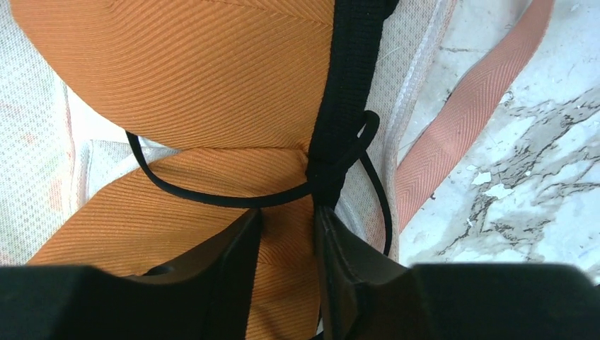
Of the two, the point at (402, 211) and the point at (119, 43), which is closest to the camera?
point at (119, 43)
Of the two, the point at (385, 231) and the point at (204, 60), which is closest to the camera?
point at (204, 60)
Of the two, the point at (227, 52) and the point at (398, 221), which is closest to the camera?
point at (227, 52)
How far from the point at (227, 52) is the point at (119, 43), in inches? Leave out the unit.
1.6
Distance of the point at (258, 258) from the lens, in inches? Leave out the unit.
5.5
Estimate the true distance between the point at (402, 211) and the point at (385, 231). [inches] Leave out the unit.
0.5
